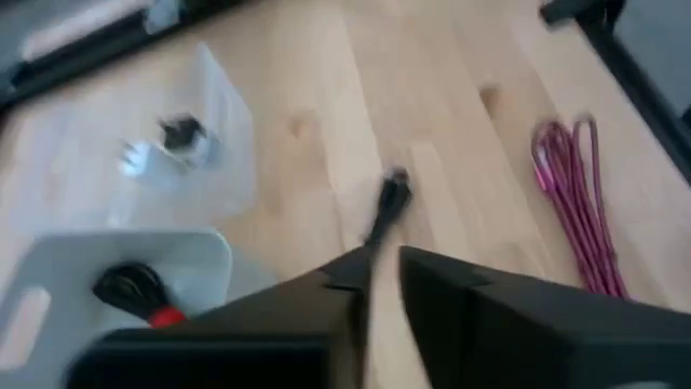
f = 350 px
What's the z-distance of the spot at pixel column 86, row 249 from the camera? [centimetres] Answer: 28.2
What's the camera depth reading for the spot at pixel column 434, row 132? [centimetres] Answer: 29.5
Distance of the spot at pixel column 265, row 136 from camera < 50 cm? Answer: yes
